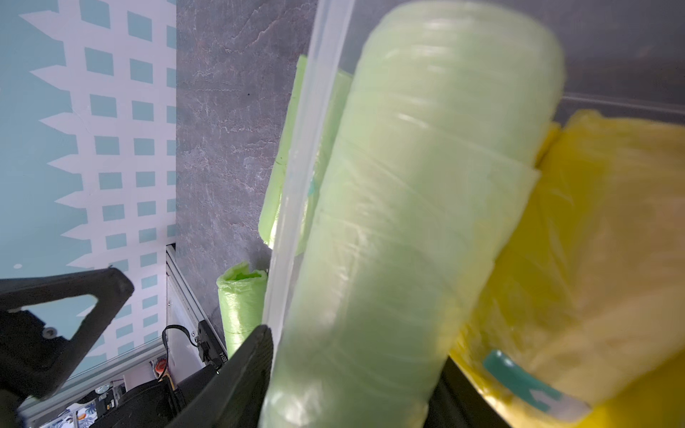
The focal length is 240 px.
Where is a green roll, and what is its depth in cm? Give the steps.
Pixel: (241, 284)
Edge pixels: (220, 311), (263, 305)
Apparent size = √((263 - 220)² + (311 - 305)²) = 43 px
True size ≈ 4.3 cm
Distance = focal length × true size / apparent size = 240 × 4.3 / 43 = 24.0 cm
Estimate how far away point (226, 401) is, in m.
0.07
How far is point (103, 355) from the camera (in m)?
0.56
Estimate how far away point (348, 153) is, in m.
0.07
